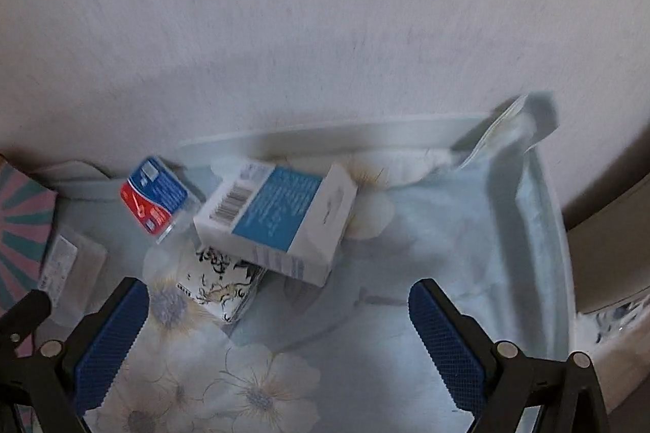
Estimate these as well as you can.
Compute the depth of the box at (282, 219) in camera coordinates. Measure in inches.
6.9 inches
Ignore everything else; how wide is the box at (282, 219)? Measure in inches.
3.2 inches
